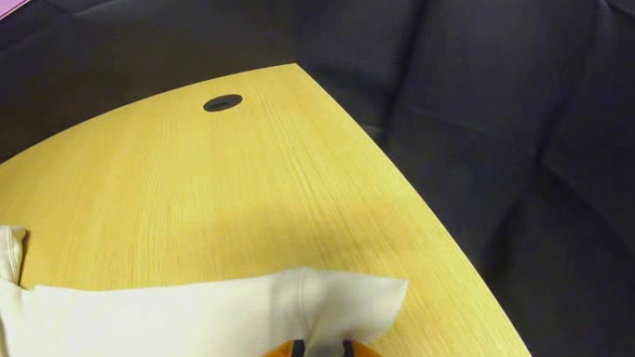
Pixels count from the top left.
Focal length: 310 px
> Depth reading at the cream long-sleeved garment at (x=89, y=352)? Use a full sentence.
The cream long-sleeved garment at (x=89, y=352) appears at a camera distance of 0.104 m.
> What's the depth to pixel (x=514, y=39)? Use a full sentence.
Pixel (x=514, y=39) has a depth from the camera of 0.343 m.
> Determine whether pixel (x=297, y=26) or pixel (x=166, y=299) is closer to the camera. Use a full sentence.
When pixel (x=297, y=26) and pixel (x=166, y=299) are compared by distance to the camera, the closer is pixel (x=166, y=299).
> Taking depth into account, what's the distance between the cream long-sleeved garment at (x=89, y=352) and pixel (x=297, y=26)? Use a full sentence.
distance from the cream long-sleeved garment at (x=89, y=352) to pixel (x=297, y=26) is roughly 0.556 m
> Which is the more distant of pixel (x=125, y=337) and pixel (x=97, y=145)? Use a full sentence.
Comparing how far pixel (x=125, y=337) and pixel (x=97, y=145) are from the camera, the farther is pixel (x=97, y=145).
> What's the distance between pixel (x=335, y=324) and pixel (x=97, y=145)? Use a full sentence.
A straight line from pixel (x=335, y=324) to pixel (x=97, y=145) would be 0.403 m long.
